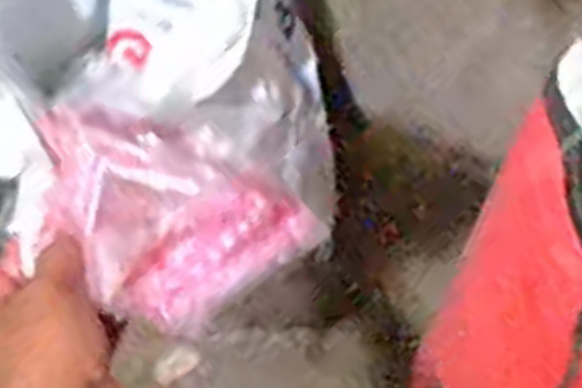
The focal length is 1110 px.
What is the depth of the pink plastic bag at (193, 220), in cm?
53.3
